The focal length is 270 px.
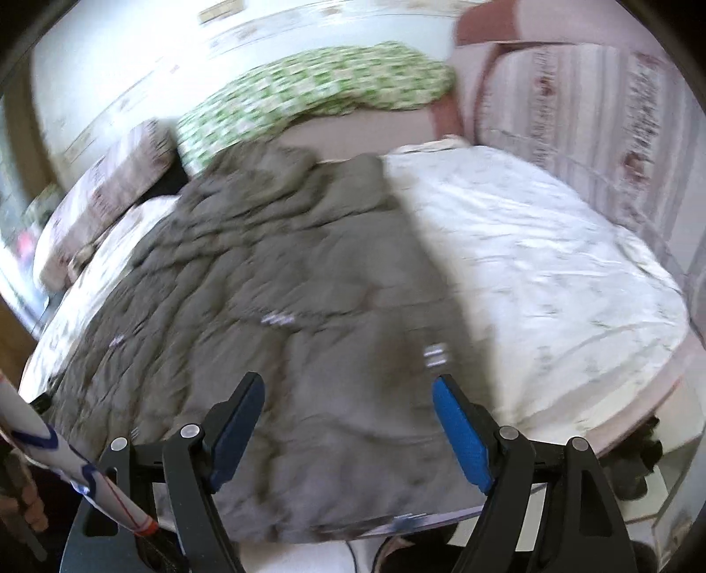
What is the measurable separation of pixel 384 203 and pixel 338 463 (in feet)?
1.004

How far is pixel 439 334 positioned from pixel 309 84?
62.5 centimetres

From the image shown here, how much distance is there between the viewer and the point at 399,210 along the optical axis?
1.100 ft

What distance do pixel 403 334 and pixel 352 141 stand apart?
0.626m

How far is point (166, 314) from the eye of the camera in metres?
0.253

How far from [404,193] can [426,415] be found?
36.9cm

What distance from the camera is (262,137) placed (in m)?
0.558

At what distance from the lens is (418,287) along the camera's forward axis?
206 mm

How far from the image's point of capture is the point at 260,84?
0.485m

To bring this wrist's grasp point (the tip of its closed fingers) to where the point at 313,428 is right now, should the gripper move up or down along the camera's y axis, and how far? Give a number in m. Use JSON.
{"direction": "down", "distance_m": 0.036}

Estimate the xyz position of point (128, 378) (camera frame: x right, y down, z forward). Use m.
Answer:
(-0.212, 0.071, 0.189)

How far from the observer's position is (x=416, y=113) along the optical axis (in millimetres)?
570

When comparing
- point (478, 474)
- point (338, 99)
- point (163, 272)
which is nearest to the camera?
point (478, 474)

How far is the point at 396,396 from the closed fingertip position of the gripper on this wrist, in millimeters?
36

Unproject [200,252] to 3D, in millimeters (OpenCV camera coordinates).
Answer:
(-214, -74, 342)

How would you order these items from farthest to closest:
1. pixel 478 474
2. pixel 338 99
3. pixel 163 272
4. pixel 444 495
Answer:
pixel 338 99
pixel 163 272
pixel 444 495
pixel 478 474

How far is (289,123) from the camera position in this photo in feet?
1.892

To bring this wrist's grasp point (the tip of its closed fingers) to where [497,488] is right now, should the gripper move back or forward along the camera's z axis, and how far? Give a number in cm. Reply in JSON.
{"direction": "back", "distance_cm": 8.1}

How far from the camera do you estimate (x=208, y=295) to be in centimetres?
26.0

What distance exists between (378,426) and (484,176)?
49.5cm

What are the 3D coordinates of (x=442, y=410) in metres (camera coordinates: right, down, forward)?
(0.037, 0.042, 0.097)

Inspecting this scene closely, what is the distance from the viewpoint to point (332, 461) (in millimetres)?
128

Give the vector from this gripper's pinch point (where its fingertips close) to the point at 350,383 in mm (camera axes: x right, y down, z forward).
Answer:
(-1, 12, 33)

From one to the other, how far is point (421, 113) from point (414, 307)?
64.8cm

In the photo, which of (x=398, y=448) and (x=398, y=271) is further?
(x=398, y=271)

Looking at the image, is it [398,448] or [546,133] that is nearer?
[398,448]

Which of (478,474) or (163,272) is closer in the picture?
(478,474)
